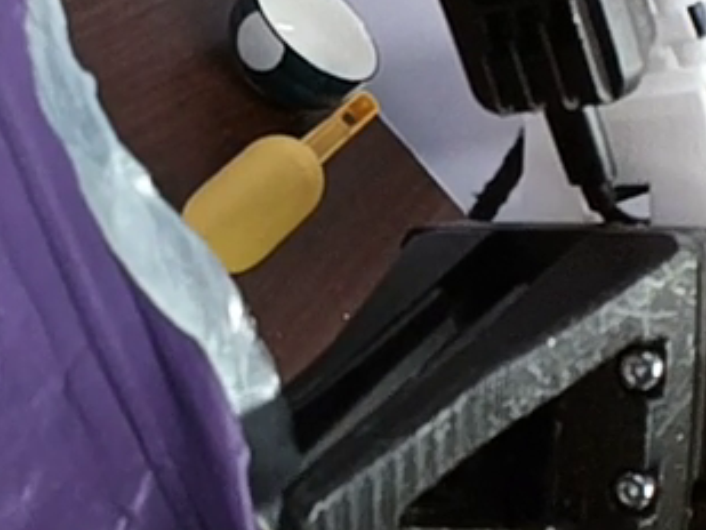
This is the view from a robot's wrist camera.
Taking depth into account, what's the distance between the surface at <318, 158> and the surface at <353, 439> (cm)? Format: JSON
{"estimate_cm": 44.7}
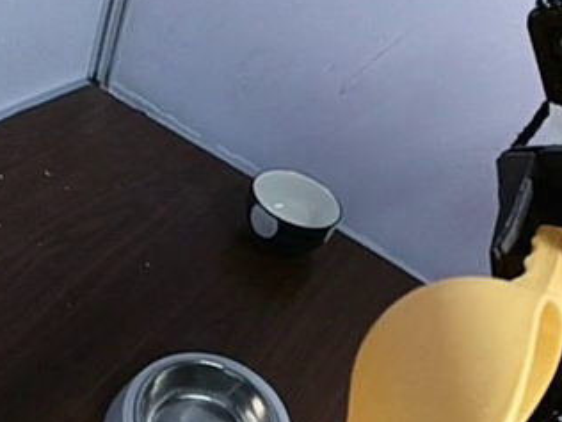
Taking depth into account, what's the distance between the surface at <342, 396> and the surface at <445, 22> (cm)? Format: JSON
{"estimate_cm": 45.8}
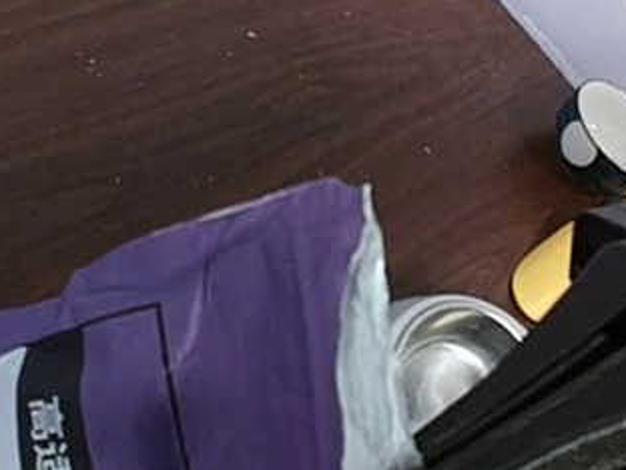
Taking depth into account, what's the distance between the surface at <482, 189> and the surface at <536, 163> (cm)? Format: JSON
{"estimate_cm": 8.4}
